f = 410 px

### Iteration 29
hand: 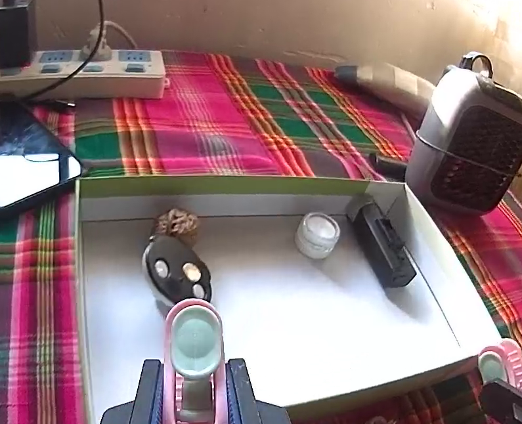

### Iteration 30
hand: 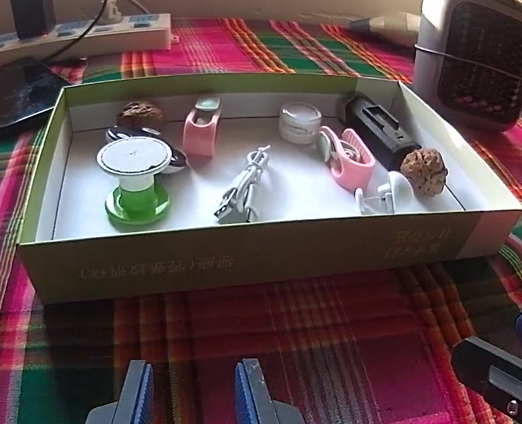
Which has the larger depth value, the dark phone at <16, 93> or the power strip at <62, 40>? The power strip.
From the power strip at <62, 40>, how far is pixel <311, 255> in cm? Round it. Around 36 cm.
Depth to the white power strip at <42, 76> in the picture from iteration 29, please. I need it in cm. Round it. Around 33 cm.
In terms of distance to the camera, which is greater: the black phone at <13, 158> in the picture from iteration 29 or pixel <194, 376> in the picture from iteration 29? The black phone at <13, 158> in the picture from iteration 29.
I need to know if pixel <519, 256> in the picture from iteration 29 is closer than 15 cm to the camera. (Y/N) N.
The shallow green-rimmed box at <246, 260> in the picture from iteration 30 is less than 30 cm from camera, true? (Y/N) Y.
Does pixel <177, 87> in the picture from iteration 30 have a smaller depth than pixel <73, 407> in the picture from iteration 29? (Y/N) N.
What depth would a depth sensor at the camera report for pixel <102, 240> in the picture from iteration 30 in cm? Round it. Around 13 cm.
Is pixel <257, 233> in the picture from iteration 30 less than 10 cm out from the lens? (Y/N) N.
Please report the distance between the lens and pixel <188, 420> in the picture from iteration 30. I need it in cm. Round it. Around 12 cm.
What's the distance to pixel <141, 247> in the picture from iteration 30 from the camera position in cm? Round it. Around 14 cm.
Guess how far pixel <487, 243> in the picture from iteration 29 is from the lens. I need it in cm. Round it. Around 36 cm.
